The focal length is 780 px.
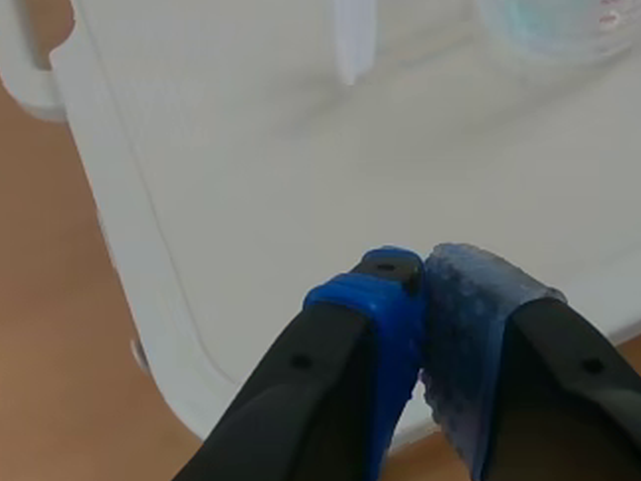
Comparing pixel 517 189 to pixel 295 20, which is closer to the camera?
pixel 517 189

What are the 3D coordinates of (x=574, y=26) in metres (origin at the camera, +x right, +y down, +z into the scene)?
(0.091, -0.076, 0.275)

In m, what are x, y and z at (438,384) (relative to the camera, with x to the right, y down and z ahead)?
(0.019, 0.023, 0.124)

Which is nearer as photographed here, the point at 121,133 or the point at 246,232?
the point at 246,232

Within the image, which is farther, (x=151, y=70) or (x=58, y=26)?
(x=58, y=26)

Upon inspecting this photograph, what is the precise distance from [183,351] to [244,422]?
20.9 cm

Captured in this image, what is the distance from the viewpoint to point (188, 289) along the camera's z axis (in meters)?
0.292

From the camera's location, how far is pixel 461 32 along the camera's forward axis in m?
0.314

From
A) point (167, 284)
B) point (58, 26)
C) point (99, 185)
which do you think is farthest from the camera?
point (58, 26)

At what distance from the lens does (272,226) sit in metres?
0.296

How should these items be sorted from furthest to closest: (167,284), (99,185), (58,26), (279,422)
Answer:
(58,26) > (99,185) > (167,284) > (279,422)

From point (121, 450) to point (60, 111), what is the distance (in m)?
0.248

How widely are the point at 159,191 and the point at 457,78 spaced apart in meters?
0.126

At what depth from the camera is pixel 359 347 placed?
99 mm

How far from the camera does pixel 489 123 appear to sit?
0.295 m

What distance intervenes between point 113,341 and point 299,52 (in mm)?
293

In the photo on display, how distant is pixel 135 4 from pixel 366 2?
12.7cm

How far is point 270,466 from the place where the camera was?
0.244 feet

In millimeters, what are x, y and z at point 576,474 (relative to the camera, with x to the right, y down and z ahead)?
(28, 26, 84)

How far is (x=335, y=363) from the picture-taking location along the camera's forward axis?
93 millimetres

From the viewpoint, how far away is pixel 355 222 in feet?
0.953

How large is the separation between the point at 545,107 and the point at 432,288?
0.630ft

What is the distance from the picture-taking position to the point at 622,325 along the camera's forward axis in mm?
258
